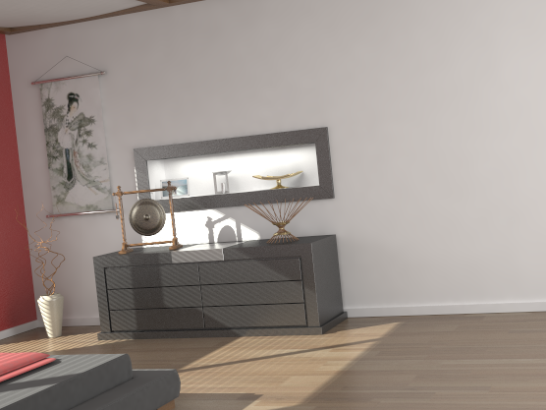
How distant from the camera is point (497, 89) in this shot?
5.71 m

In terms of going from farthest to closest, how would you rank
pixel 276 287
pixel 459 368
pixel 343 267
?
pixel 343 267 → pixel 276 287 → pixel 459 368

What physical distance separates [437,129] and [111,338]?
276 centimetres

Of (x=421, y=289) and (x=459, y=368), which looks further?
(x=421, y=289)

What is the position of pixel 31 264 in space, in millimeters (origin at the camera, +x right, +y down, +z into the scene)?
(-1987, 494, 7296)

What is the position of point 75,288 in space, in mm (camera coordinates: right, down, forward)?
(-1600, 676, 7147)

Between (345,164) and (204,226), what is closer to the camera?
(345,164)

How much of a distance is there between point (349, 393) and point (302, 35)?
2.91 metres

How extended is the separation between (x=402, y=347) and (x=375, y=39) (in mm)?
2182

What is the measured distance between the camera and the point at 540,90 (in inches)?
220

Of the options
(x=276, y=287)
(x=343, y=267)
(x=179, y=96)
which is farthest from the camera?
(x=179, y=96)

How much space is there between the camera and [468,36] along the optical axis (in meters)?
5.75

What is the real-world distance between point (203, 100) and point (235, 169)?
60 cm

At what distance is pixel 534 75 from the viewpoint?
18.4 ft

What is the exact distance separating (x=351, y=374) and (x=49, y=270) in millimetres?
3476

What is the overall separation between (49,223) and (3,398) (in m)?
3.75

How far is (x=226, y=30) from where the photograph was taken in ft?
21.1

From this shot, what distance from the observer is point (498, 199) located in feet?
18.9

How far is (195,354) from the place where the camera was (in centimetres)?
553

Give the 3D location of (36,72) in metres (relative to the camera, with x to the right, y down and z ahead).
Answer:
(-1.90, -1.07, 7.12)

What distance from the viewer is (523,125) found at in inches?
223

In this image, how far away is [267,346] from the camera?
5530 mm
